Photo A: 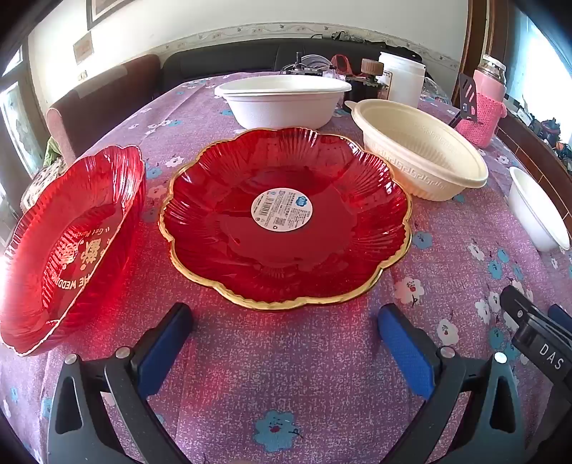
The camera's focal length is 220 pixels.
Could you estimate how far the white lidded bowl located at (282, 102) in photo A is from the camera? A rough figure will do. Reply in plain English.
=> 17 cm, roughly.
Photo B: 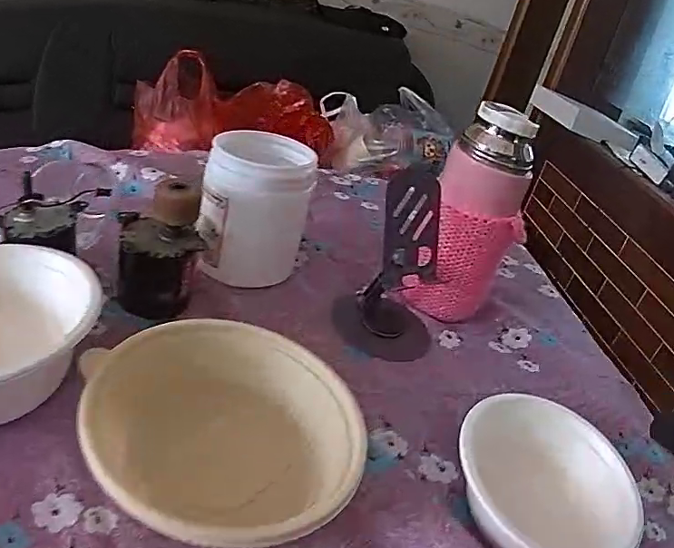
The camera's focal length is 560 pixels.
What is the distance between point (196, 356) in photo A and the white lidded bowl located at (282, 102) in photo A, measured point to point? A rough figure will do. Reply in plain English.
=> My estimate is 20 cm.
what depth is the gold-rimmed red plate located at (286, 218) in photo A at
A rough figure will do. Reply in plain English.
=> Roughly 15 cm from the viewpoint.
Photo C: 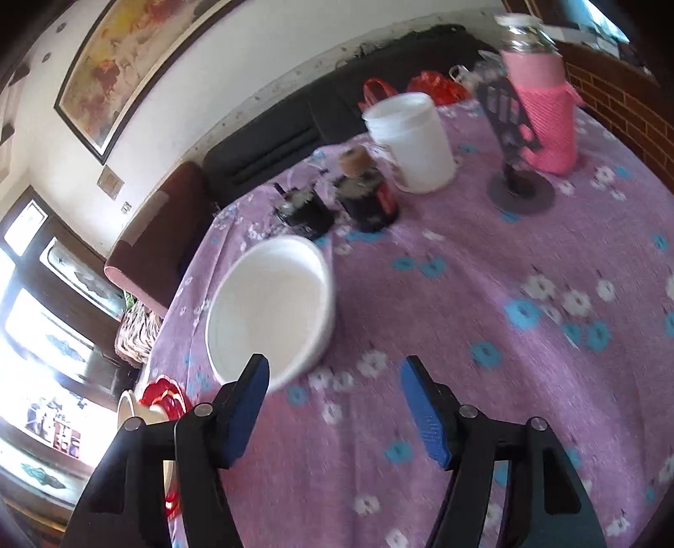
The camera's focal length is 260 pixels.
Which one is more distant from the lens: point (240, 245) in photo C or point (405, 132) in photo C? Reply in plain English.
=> Point (240, 245) in photo C is further away.
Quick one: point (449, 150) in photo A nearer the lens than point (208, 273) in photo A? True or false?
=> false
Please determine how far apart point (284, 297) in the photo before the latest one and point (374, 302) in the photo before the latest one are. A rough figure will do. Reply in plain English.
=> That's roughly 7 cm.
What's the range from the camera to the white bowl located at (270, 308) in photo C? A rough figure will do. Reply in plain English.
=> Approximately 26 cm.
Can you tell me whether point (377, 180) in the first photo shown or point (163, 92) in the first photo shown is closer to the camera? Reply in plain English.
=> Pretty sure it's point (377, 180) in the first photo shown.
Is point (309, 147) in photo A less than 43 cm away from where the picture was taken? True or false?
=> true
